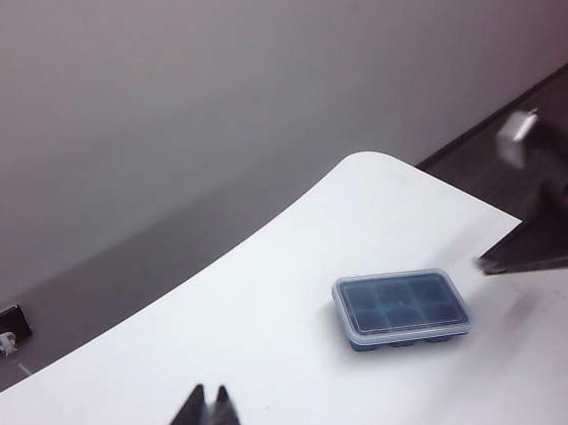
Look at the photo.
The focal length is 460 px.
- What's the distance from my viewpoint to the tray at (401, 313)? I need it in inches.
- about 16.0 inches
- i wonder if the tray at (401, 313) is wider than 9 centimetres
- no
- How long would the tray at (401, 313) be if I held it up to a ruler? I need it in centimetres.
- about 11.5 centimetres
